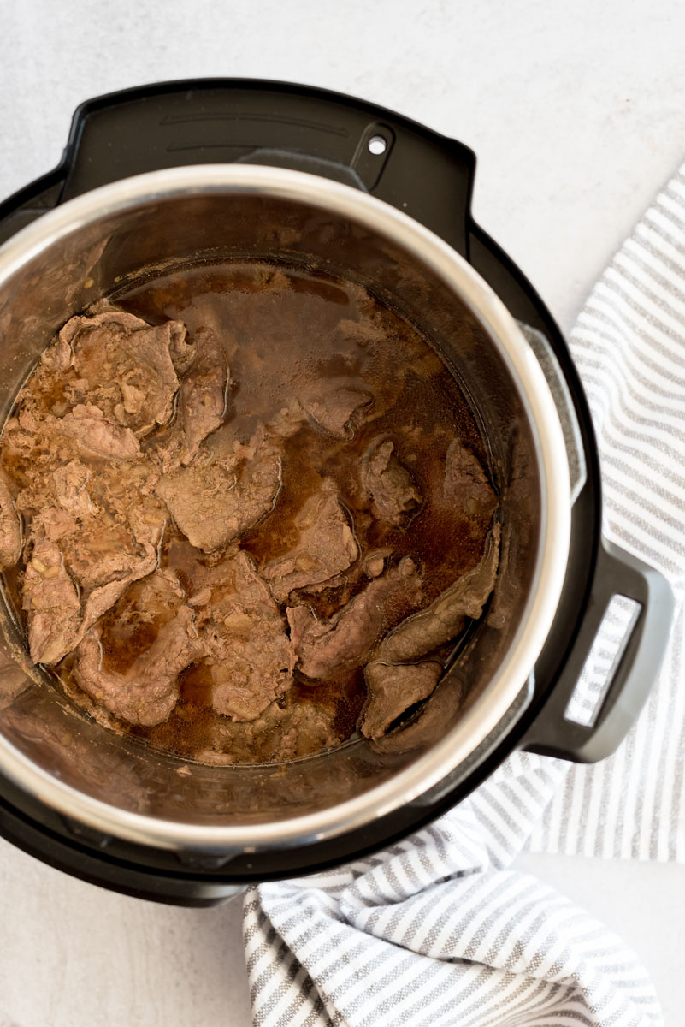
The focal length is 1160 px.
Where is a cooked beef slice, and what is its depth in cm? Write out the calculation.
Pixel: (243, 641)
Edges: (233, 556), (253, 719)
Apparent span = √((253 − 233)² + (719 − 556)²) = 164 px
Actual span ≈ 6.9 cm
Distance from the camera = focal length × actual span ÷ apparent span = 1160 × 6.9 ÷ 164 = 48.8 cm
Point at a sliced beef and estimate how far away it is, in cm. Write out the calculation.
Pixel: (83, 564)
Edges: (30, 648), (149, 519)
Apparent span = √((149 − 30)² + (648 − 519)²) = 176 px
Actual span ≈ 7.4 cm
Distance from the camera = focal length × actual span ÷ apparent span = 1160 × 7.4 ÷ 176 = 48.8 cm
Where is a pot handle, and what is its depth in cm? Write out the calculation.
Pixel: (621, 671)
Edges: (567, 759), (647, 564)
Apparent span = √((647 − 567)² + (759 − 564)²) = 211 px
Actual span ≈ 7.8 cm
Distance from the camera = focal length × actual span ÷ apparent span = 1160 × 7.8 ÷ 211 = 42.9 cm
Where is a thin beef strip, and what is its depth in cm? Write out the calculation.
Pixel: (422, 641)
Edges: (361, 729), (498, 525)
Apparent span = √((498 − 361)² + (729 − 525)²) = 246 px
Actual span ≈ 10.2 cm
Distance from the camera = focal length × actual span ÷ apparent span = 1160 × 10.2 ÷ 246 = 48.1 cm
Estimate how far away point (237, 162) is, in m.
0.425
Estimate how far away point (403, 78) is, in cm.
53.3
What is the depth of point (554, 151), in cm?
53.3
